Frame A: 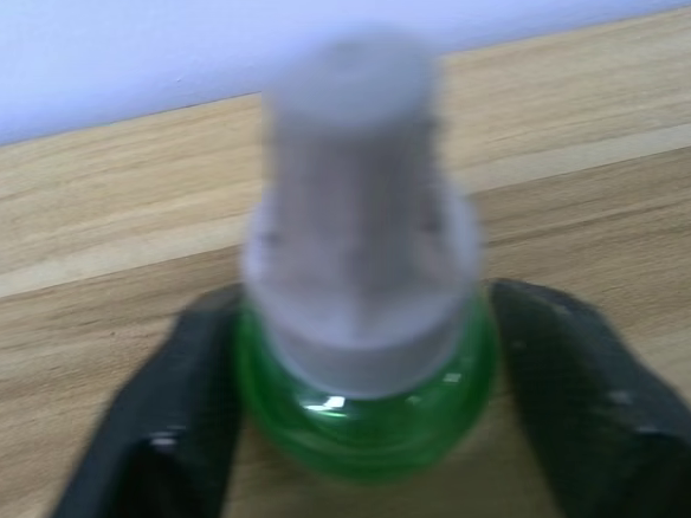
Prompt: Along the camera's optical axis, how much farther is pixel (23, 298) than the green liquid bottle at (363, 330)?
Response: approx. 0.054 m

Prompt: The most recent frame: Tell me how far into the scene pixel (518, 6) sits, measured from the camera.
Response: approx. 0.159 m

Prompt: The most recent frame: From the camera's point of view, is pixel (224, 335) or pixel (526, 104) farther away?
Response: pixel (526, 104)

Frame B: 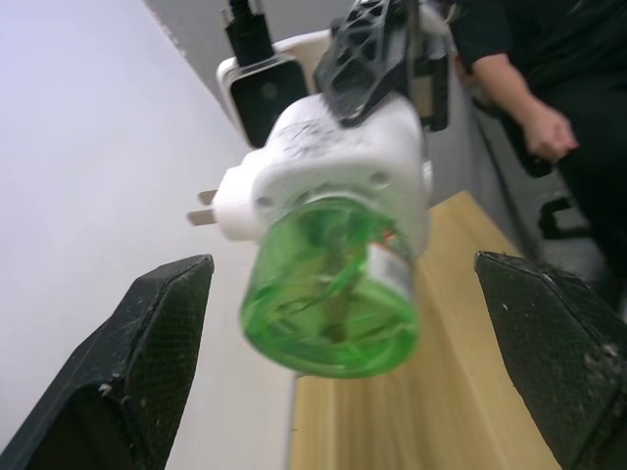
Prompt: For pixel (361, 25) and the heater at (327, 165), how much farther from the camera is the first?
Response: approx. 0.038 m

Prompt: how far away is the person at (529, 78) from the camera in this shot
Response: approx. 0.878 m

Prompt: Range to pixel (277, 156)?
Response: approx. 0.106 m

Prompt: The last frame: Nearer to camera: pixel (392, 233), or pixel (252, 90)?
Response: pixel (392, 233)

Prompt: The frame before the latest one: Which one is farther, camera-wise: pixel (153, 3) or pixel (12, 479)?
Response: pixel (153, 3)

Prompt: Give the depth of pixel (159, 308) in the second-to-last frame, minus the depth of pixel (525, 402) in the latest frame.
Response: 0.034 m

